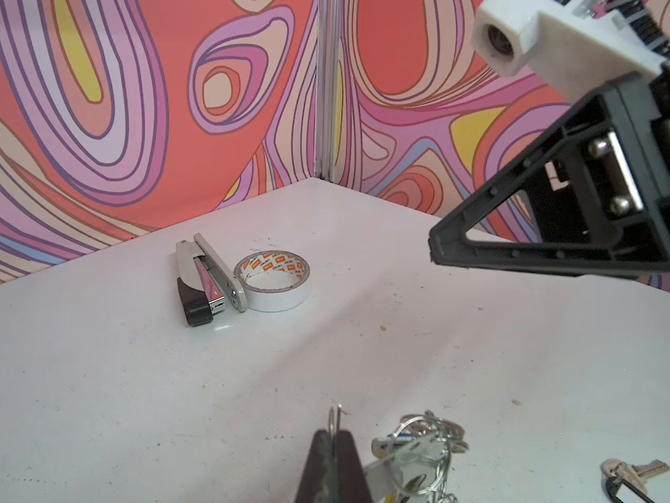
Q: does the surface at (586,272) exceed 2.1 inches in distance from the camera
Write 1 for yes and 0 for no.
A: 1
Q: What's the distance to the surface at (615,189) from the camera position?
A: 13 centimetres.
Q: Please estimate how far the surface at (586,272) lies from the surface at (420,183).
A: 61 centimetres.
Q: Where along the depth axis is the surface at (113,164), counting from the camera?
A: 51 centimetres.
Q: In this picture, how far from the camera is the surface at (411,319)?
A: 40 centimetres.
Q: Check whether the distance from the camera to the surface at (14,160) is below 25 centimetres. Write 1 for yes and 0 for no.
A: 0
